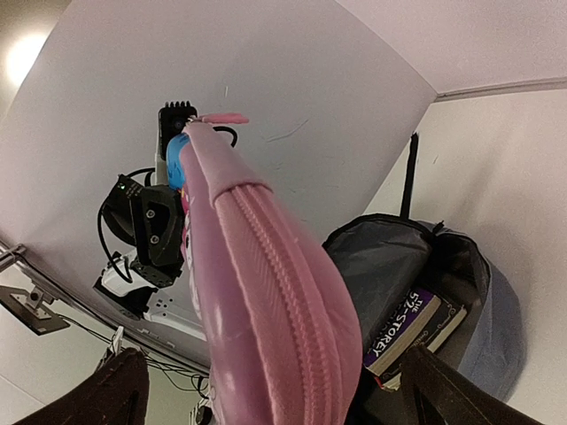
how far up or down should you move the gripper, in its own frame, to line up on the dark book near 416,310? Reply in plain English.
In the gripper frame, the vertical correction needed to align with the dark book near 416,310 is 19.1 cm down.
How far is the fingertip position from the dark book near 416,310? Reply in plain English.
The dark book near 416,310 sits 33.7 cm from the gripper's fingertips.
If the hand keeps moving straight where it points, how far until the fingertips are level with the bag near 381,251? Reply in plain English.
The remaining forward travel before the fingers are even with the bag near 381,251 is 28.7 cm.
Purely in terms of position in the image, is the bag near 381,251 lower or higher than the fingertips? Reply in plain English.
The bag near 381,251 is higher in the image.
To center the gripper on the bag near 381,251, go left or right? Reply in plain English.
To grasp the bag near 381,251, the jaws have to slide right.
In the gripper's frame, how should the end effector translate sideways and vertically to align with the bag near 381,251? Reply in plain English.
In the end effector's frame, pointing the fingers straight at the bag near 381,251 calls for a shift of 14.7 cm right and 14.8 cm down.
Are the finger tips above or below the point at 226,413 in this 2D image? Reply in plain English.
In the 2D image, the finger tips are above the point at 226,413.
